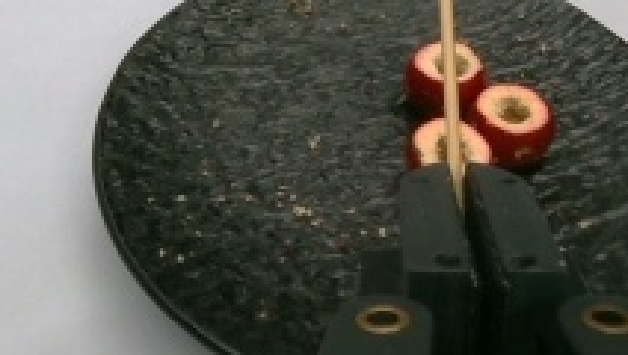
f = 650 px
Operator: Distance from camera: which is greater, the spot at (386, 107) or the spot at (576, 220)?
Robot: The spot at (386, 107).
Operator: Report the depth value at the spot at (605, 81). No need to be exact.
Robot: 10 inches.
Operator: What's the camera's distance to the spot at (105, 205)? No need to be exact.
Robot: 8 inches.
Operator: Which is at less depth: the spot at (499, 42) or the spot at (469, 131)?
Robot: The spot at (469, 131).
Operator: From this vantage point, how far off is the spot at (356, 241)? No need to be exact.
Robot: 8 inches.
